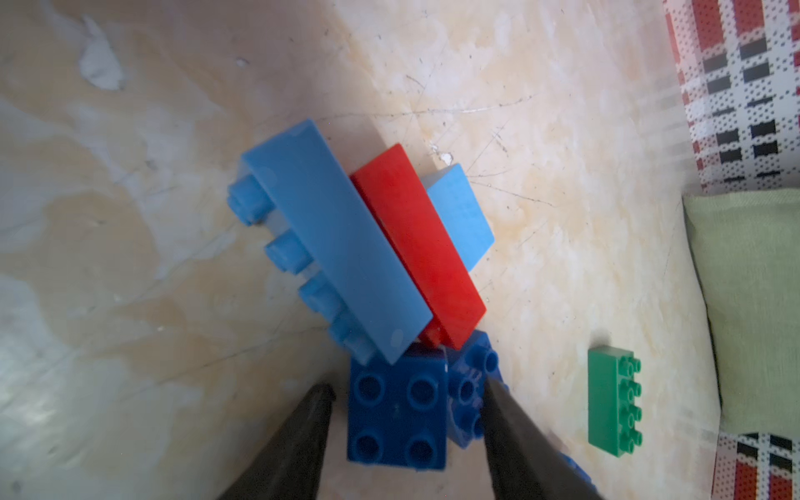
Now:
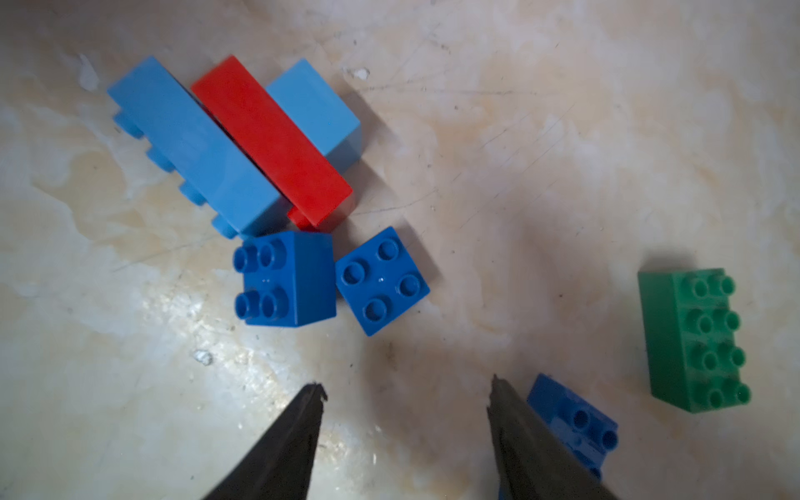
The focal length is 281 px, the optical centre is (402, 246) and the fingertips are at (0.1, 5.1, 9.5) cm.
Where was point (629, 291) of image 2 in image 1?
[583, 365]
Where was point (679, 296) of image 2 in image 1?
[618, 373]
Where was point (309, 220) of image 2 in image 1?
[452, 340]
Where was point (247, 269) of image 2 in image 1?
[384, 400]
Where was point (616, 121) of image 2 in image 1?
[585, 235]
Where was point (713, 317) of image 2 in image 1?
[633, 389]
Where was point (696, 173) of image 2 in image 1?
[613, 277]
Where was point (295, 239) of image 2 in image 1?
[448, 368]
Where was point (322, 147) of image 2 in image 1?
[467, 265]
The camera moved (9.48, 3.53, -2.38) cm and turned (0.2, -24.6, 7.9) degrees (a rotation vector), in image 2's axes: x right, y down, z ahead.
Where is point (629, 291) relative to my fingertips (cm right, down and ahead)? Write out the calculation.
Same point in image 1: (583, 365)
Lens distortion: small
Corrected for the turn = (583, 365) rotated by (-0.2, 24.6, -7.9) degrees = (872, 383)
Shift in x = 872 - 629 = 243 px
Pixels from centre = 872 - 402 = 470 px
Depth = (focal length × move right - pixels from centre × move ahead) / shift = (281 × 9.48 - 470 × (-2.38)) / 243 = (2663.88 - (-1118.6)) / 243 = 3782.48 / 243 = 15.6 cm
Right of the camera = (x - centre x) × depth / focal length = (629 - 402) × 15.6 / 281 = 12.6 cm
Down from the camera = (y - centre y) × depth / focal length = (291 - 246) × 15.6 / 281 = 2.5 cm
From the fingertips = (right, down, depth) - fingertips = (12.6, 2.5, 15.6) - (0.1, 5.1, 9.5) = (12.5, -2.6, 6.1) cm
Between the fingers? no
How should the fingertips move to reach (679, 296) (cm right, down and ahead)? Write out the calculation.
Same point in image 1: (618, 373)
Lens distortion: small
Corrected for the turn = (618, 373) rotated by (-0.2, 24.6, -7.9) degrees = (971, 402)
Shift in x = 971 - 679 = 292 px
Pixels from centre = 971 - 402 = 569 px
Depth = (focal length × move right - pixels from centre × move ahead) / shift = (281 × 9.48 - 569 × (-2.38)) / 292 = (2663.88 - (-1354.22)) / 292 = 4018.1 / 292 = 13.8 cm
Right of the camera ≈ 13.7 cm
Down from the camera ≈ 2.3 cm
From the fingertips = (right, down, depth) - fingertips = (13.7, 2.3, 13.8) - (0.1, 5.1, 9.5) = (13.6, -2.8, 4.3) cm
Between the fingers? no
